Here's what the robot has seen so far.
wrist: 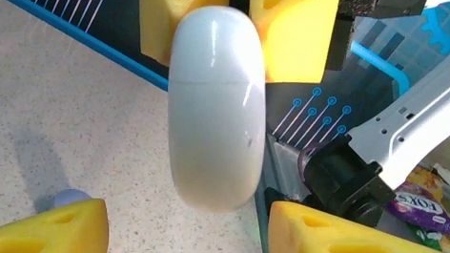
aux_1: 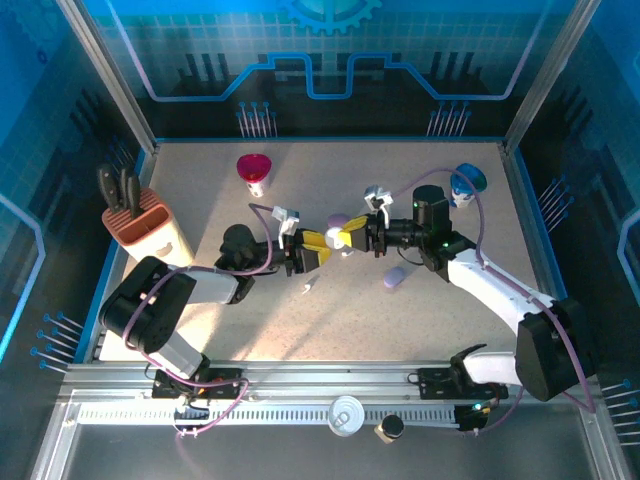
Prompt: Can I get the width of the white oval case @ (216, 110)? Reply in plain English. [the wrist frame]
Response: The physical width of the white oval case @ (216, 110) comes out to 2.1 cm.

